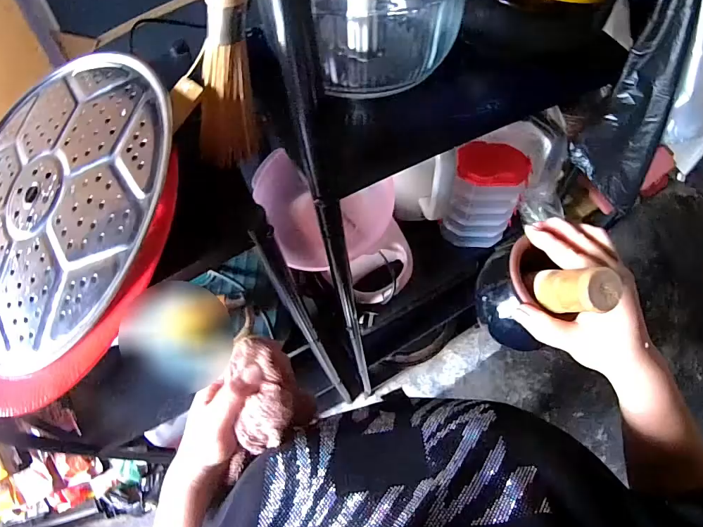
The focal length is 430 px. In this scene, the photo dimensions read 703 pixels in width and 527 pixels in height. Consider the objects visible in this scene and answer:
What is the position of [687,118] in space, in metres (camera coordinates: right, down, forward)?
(0.433, -0.193, 0.414)

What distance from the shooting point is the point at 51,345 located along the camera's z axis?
0.26 metres

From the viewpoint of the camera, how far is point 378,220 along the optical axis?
61.2 cm

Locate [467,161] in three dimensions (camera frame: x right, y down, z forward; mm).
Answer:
(171, -151, 614)

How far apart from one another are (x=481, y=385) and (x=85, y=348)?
4.434 feet

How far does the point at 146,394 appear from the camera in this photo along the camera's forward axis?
66.1cm

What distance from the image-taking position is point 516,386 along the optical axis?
1.40m

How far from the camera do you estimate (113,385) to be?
2.217 feet

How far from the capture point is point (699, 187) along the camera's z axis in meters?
1.66

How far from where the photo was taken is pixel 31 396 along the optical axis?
0.770 ft

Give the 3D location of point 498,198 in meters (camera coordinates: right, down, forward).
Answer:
(0.234, -0.105, 0.659)

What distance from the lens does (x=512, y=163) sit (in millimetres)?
611

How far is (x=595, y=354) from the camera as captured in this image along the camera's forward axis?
30.6 cm
